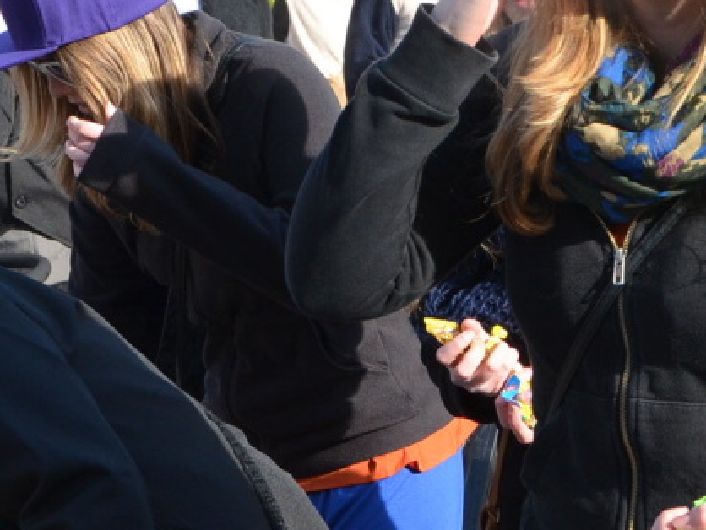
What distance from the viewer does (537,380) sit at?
92.6 inches

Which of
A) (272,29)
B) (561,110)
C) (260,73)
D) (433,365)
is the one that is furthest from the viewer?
(272,29)

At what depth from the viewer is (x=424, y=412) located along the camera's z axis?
11.6 feet

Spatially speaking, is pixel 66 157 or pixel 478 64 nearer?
pixel 478 64

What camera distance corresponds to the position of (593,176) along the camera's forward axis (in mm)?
2159

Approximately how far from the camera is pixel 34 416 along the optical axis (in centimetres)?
243

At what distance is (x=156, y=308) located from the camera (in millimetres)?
3866

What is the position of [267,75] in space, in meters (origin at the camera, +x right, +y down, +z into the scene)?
(-0.15, -0.33, 3.44)

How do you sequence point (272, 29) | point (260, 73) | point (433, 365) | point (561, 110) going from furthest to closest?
point (272, 29), point (260, 73), point (433, 365), point (561, 110)

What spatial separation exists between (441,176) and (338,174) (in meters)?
0.18

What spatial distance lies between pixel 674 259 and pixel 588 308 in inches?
4.5

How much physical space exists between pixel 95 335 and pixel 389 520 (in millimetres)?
961

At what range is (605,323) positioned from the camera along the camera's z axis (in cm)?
219

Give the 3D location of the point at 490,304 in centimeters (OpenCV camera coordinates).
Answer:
(20, 6, 290)

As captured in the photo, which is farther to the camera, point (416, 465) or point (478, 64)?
point (416, 465)

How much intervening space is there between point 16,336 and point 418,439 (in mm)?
1182

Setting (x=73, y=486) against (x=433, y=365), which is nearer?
(x=73, y=486)

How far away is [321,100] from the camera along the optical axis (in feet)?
11.4

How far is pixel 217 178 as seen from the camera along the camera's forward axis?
3348 mm

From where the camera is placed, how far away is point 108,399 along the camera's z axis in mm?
2608

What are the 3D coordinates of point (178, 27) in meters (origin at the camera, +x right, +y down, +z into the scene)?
(-0.30, -0.41, 3.48)

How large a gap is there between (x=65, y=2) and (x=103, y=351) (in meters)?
0.91

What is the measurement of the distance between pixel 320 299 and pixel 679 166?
0.48 meters
